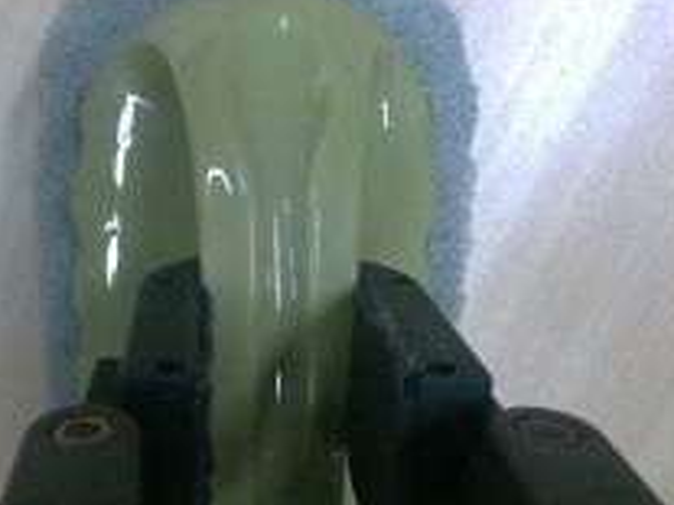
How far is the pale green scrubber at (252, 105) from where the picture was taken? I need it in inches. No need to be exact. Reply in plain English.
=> I'd say 4 inches.
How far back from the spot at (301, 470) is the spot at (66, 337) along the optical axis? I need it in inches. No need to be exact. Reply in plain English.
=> By about 2 inches.
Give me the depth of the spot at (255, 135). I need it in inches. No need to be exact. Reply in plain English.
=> About 4 inches.
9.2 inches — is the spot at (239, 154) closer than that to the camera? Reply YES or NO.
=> YES
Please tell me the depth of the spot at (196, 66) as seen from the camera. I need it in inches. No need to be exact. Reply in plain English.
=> It's 4 inches away.
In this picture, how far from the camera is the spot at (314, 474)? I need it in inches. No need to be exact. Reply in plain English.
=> It's about 4 inches away.
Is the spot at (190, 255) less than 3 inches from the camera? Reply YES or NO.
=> NO
